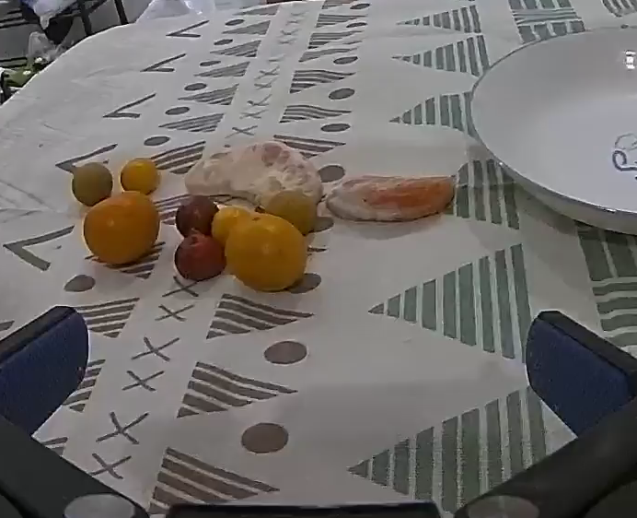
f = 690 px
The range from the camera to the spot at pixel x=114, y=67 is 61 cm.
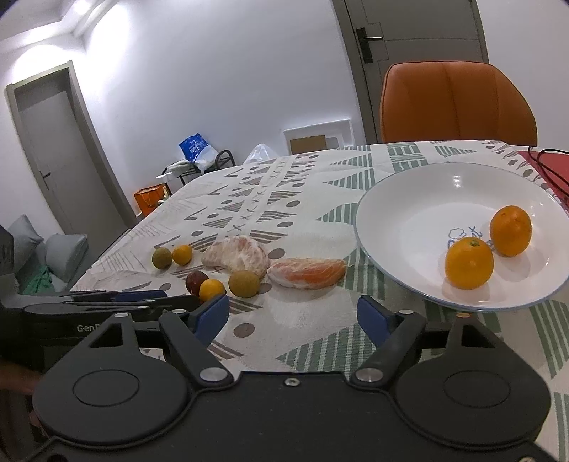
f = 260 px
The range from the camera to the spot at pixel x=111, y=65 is 164 cm.
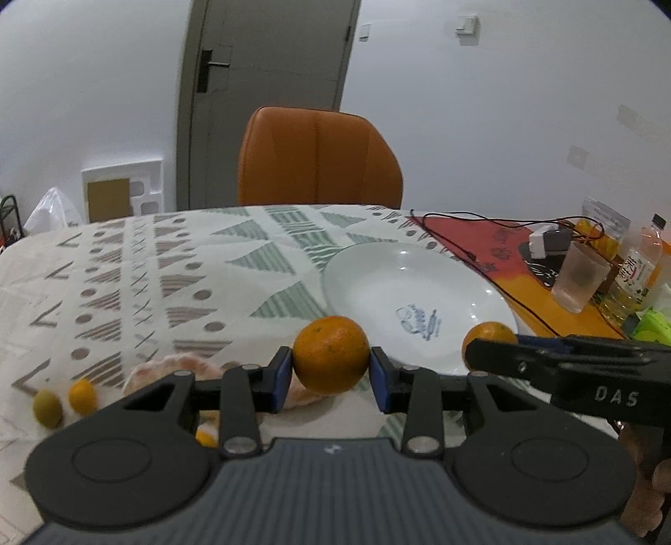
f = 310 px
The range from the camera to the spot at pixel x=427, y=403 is 8 cm.
